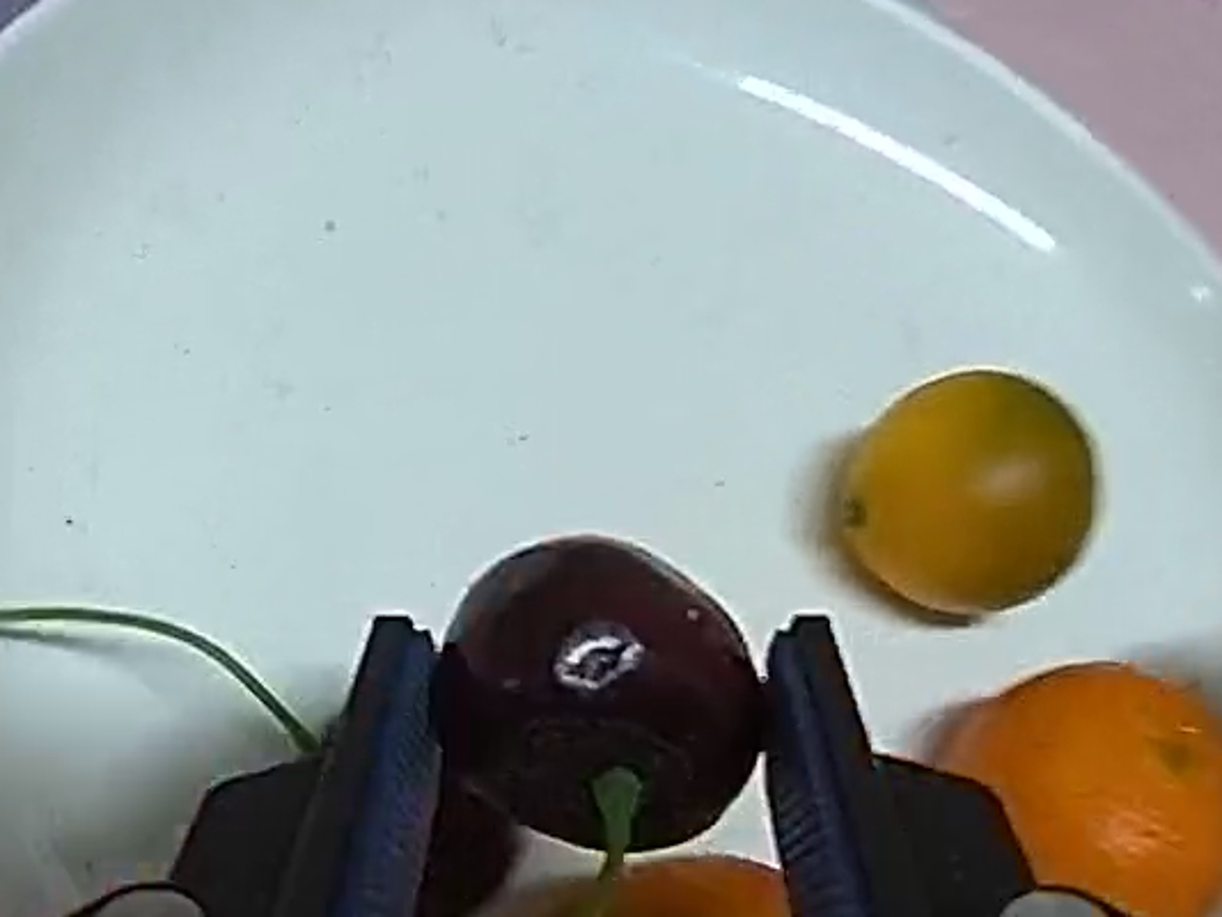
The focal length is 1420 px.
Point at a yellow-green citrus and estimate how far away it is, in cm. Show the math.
Position in the image: (973, 489)
Edges: (869, 590), (1067, 409)
Span in pixels = √((1067 − 869)² + (590 − 409)²) = 268 px
Physical span ≈ 4.1 cm
Depth = focal length × physical span / span in pixels = 1420 × 4.1 / 268 = 21.7 cm
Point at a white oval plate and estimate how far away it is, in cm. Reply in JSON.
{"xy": [388, 232], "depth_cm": 22.8}
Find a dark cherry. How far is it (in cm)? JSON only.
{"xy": [599, 691], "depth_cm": 11.1}
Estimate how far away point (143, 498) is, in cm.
18.1
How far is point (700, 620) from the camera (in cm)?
11.7
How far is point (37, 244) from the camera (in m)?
0.19
